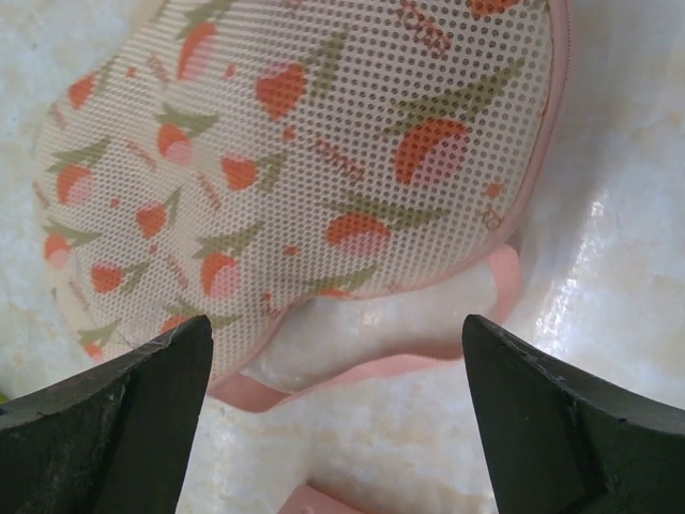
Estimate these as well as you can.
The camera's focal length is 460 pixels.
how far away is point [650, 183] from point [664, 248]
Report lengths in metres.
~0.029 metres
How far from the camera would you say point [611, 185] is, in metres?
~0.192 metres
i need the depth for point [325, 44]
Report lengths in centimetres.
~16.7 centimetres
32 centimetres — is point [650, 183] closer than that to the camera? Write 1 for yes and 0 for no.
1
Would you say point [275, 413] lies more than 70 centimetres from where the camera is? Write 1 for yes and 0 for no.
0
